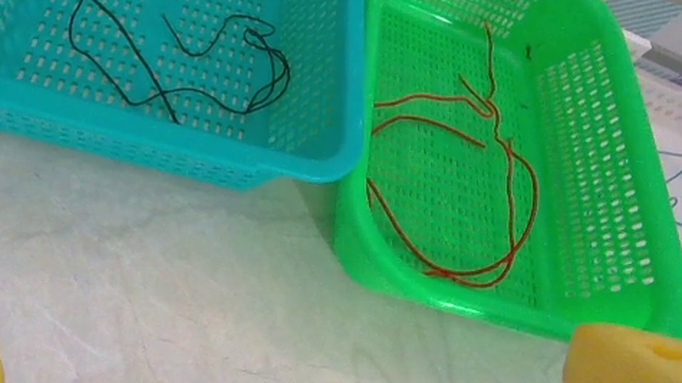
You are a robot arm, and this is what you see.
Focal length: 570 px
How far to go forward till I'm level with the green basket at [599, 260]? Give it in centimetres. Tell me briefly. 28.6cm.
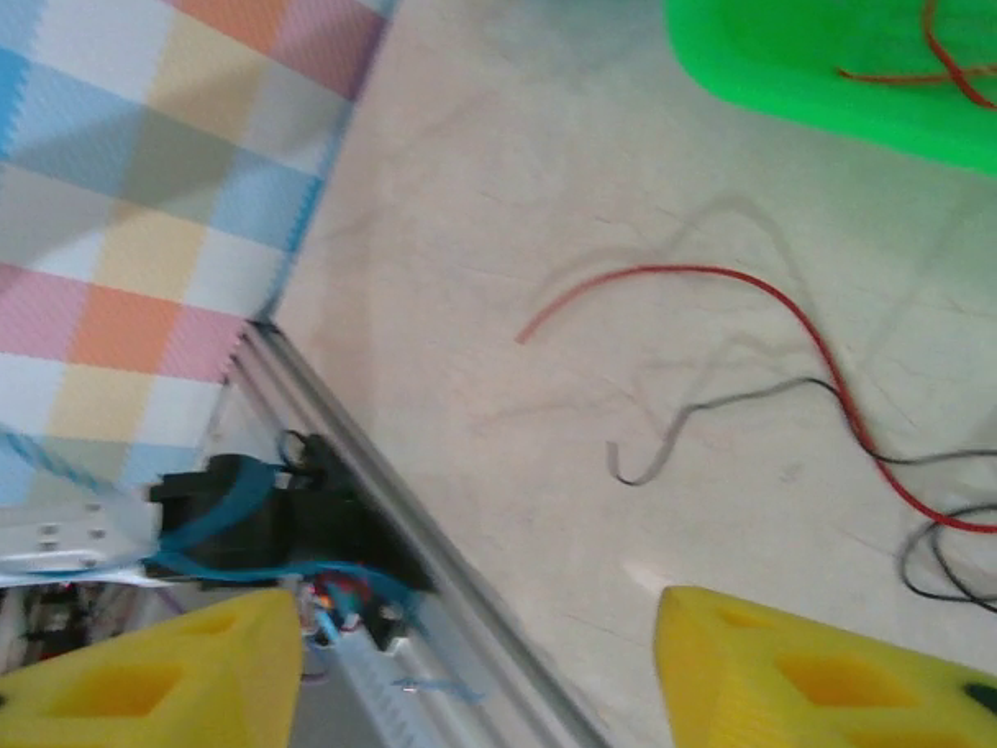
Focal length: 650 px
How far to go forward till I'm level with the green basket at [764, 45]? Give it in centimetres. Tell me briefly. 23.1cm.
